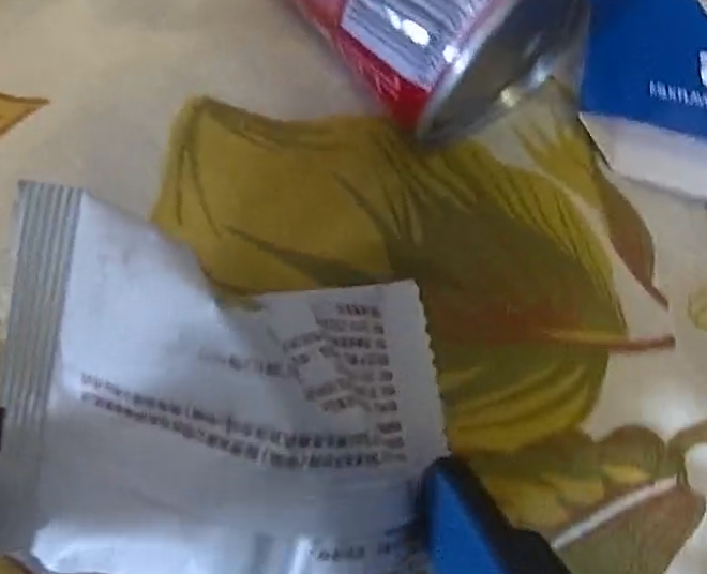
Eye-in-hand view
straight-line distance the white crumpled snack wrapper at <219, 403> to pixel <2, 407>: 1.5 inches.
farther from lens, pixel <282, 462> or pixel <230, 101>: Pixel <230, 101>.
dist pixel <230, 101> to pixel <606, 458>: 4.5 inches.
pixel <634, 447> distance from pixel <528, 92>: 3.4 inches.
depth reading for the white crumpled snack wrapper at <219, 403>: 4.2 inches.
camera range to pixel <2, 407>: 3.9 inches.
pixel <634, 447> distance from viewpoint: 5.5 inches.
